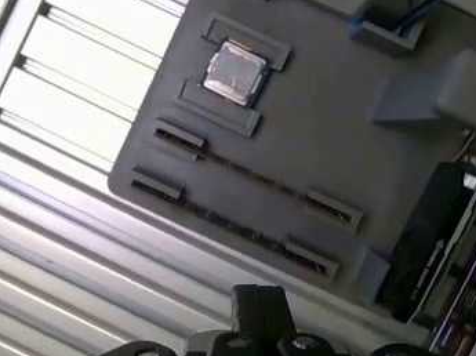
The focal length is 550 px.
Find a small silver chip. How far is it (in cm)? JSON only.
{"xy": [236, 72], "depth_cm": 35.1}
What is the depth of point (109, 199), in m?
0.372
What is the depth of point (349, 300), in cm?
36.6
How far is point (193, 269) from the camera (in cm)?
37.1
